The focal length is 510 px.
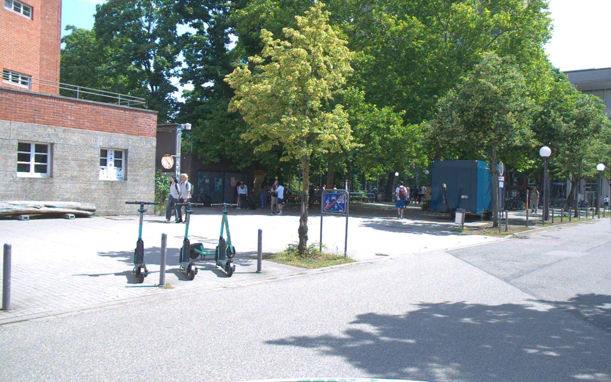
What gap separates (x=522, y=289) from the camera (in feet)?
29.7

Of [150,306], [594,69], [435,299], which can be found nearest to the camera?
[150,306]

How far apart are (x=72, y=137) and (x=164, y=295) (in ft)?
43.5

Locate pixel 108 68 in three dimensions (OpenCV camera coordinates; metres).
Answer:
(-13.24, -7.42, 33.63)

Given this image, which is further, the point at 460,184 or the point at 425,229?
the point at 460,184

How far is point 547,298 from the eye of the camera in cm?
819

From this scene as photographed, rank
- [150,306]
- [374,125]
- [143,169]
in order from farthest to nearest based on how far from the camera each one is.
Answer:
[374,125]
[143,169]
[150,306]

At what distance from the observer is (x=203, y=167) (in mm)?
32774

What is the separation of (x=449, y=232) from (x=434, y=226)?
1.97 metres

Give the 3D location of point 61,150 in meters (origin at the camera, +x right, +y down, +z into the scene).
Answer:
(-8.92, -1.29, 18.39)

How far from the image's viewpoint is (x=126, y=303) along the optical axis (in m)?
7.13

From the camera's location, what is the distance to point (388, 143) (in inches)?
1065

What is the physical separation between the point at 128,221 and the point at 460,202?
16.3m

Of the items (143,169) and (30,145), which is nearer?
(30,145)

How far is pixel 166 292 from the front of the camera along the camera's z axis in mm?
7907

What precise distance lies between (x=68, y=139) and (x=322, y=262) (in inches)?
467

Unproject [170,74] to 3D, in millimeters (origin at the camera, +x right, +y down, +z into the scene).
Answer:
(-10229, -7916, 37452)

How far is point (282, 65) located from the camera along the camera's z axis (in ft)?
41.9

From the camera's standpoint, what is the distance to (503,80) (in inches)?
880

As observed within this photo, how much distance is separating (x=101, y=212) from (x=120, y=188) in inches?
45.6

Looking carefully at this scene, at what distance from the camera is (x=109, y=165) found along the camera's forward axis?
66.1 ft

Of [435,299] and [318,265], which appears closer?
[435,299]

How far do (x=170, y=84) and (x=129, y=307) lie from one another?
109 ft
